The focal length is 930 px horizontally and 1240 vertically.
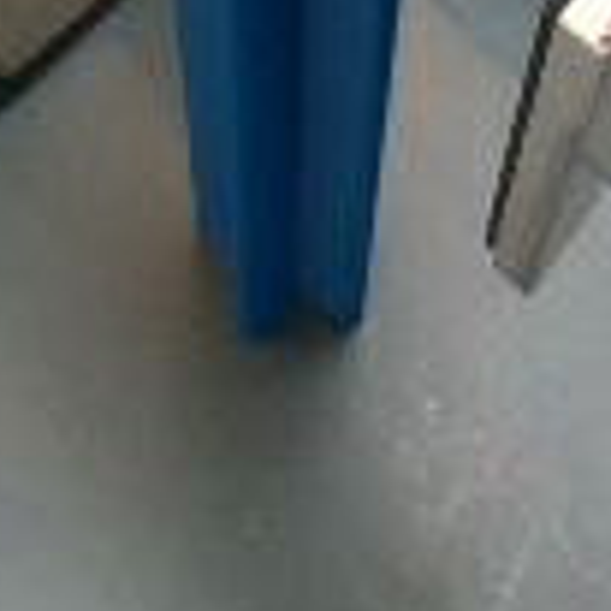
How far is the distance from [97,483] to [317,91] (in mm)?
79

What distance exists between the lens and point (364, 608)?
18.8 cm

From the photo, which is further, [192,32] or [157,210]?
[157,210]

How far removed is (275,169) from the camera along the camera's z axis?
0.17 metres

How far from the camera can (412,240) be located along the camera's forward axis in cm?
21.9

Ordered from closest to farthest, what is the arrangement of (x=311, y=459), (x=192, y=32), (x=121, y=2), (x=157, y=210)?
(x=192, y=32)
(x=311, y=459)
(x=157, y=210)
(x=121, y=2)

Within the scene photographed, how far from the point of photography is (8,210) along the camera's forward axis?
0.22m

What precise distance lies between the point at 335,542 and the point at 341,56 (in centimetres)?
7.7

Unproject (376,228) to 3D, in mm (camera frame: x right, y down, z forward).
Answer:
(17, -14, 220)

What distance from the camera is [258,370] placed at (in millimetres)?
206

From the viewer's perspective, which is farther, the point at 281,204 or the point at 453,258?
the point at 453,258

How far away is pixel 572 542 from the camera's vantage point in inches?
7.61

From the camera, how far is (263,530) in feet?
0.63

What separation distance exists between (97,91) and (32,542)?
8.9 cm

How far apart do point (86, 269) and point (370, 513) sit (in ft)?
0.25

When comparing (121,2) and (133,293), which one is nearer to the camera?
(133,293)

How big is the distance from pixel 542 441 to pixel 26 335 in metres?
0.11

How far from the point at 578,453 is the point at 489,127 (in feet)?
0.22

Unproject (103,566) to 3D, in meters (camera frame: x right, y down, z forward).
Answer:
(-0.041, 0.039, 0.189)

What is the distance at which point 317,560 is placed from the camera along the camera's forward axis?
19.1cm

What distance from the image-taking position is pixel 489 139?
231 mm

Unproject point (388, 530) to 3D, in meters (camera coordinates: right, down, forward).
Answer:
(0.017, 0.034, 0.193)

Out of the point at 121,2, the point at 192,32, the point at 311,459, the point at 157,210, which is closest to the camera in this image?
the point at 192,32
